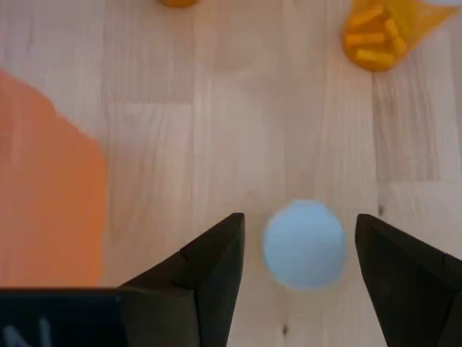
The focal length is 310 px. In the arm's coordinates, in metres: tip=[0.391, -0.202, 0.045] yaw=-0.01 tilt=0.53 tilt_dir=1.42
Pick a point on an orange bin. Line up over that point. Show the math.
Orange bin: pixel (33, 164)
Spot straight below the gripper: (284, 231)
Gap right in the image ≈ -0.126 m
Gap up in the image ≈ 0.033 m
Image right, in the arm's axes = (cos(yaw), sin(yaw)) = (cos(-0.01), sin(-0.01)) = (1.000, -0.010)
Image up, in the arm's axes = (-sin(yaw), cos(yaw)) = (0.010, 1.000)
Move = gap right * image right + gap up * image up = -0.126 * (1.000, -0.010) + 0.033 * (0.010, 1.000) = (-0.126, 0.034) m
New position = tip + move = (0.391, -0.202) + (-0.126, 0.034) = (0.265, -0.168) m
Distance to move = sqrt((-0.126)^2 + 0.034^2) = 0.131 m
Lined up to begin with (within 0.02 m)? 0.131 >= 0.02, so no
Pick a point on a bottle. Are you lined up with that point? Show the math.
Bottle: pixel (388, 24)
Spot straight below the gripper: (284, 231)
Gap right in the image ≈ 0.047 m
Gap up in the image ≈ 0.096 m
Image right, in the arm's axes = (cos(yaw), sin(yaw)) = (cos(-0.01), sin(-0.01)) = (1.000, -0.010)
Image up, in the arm's axes = (-sin(yaw), cos(yaw)) = (0.010, 1.000)
Move = gap right * image right + gap up * image up = 0.047 * (1.000, -0.010) + 0.096 * (0.010, 1.000) = (0.048, 0.096) m
New position = tip + move = (0.391, -0.202) + (0.048, 0.096) = (0.439, -0.106) m
Distance to move = sqrt(0.048^2 + 0.096^2) = 0.107 m
Lined up (within 0.02 m)? 0.107 >= 0.02, so no
